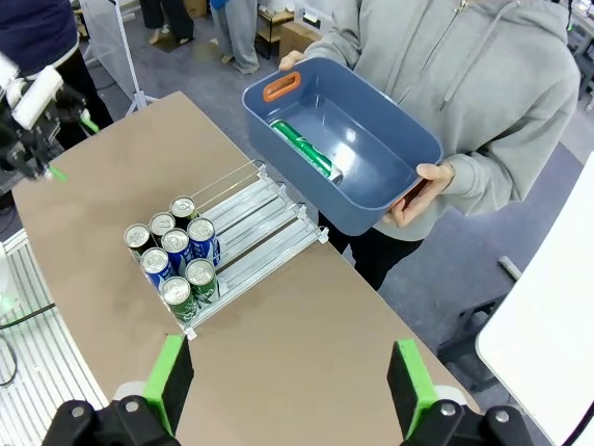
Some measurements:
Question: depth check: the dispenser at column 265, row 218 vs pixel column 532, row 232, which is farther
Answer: pixel column 532, row 232

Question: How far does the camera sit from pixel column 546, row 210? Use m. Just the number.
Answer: 2.202

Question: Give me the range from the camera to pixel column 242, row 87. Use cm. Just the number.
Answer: 237.3

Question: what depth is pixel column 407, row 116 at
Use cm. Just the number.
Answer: 60.5

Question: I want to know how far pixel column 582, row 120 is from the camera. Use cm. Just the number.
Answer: 290.1

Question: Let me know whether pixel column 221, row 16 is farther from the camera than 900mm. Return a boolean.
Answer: True

